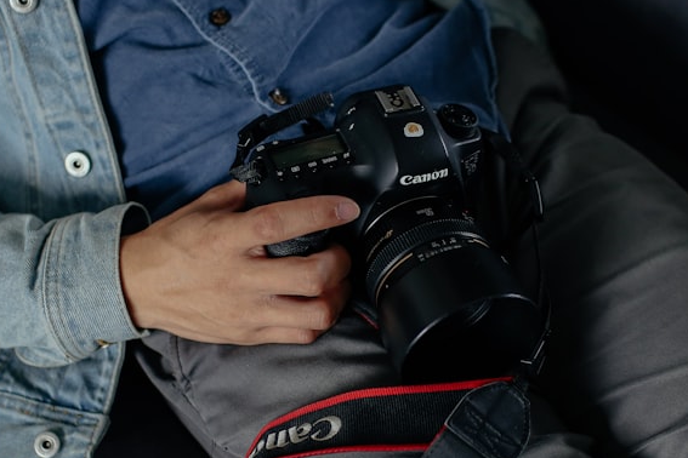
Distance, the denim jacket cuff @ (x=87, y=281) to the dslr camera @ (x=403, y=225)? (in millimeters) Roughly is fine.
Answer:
163 millimeters
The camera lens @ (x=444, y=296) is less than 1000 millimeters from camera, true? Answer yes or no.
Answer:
Yes
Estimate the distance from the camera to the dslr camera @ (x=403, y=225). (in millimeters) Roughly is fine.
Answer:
511 millimeters
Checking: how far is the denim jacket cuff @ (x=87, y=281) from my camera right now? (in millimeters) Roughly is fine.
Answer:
550 millimeters
